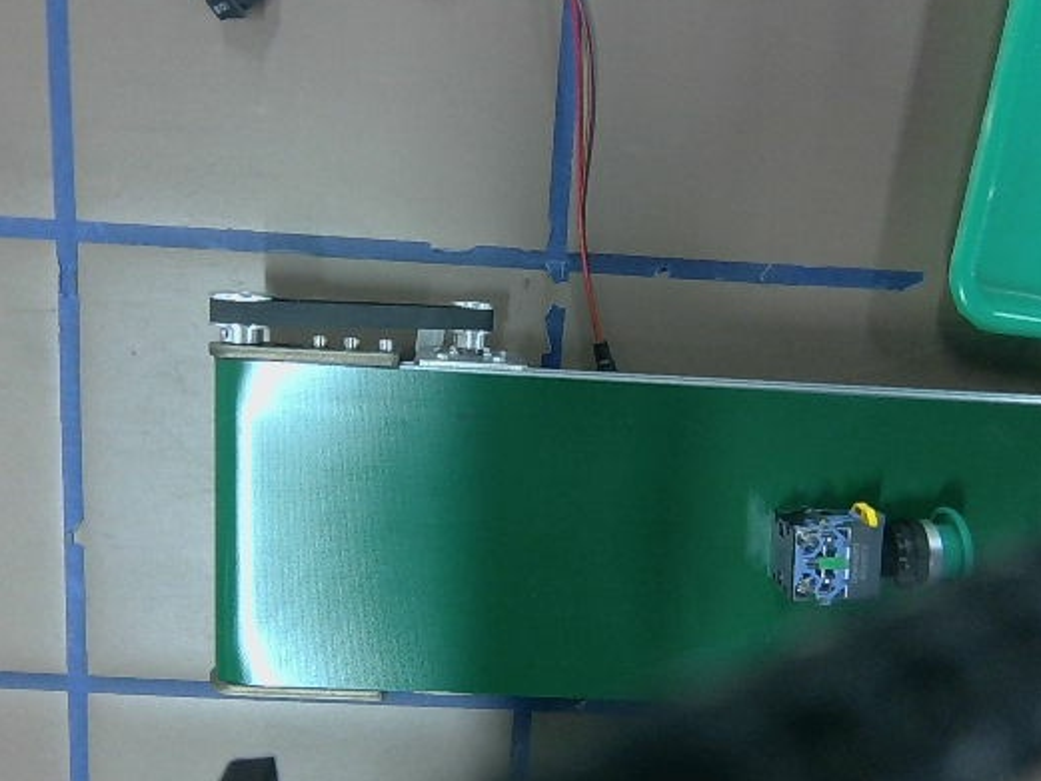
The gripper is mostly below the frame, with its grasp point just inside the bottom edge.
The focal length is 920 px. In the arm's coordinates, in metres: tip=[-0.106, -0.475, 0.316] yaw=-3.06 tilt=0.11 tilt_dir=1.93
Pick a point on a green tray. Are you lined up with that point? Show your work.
Green tray: pixel (1032, 266)
Spot straight below the gripper: (492, 455)
Error right in the picture ≈ 0.277 m
Error up in the picture ≈ 0.076 m
Picture right, in the arm's axes = (cos(yaw), sin(yaw)) = (cos(-3.06), sin(-3.06)) = (-0.997, -0.082)
Picture up, in the arm's axes = (-sin(yaw), cos(yaw)) = (0.082, -0.997)
Move = error right × picture right + error up × picture up = 0.277 × (-0.997, -0.082) + 0.076 × (0.082, -0.997) = (-0.270, -0.098) m
Target = tip + move = (-0.106, -0.475) + (-0.270, -0.098) = (-0.376, -0.573) m
Distance to move = √((-0.270)² + (-0.098)²) = 0.287 m
Lined up (within 0.02 m)? 0.287 ≥ 0.02, so no
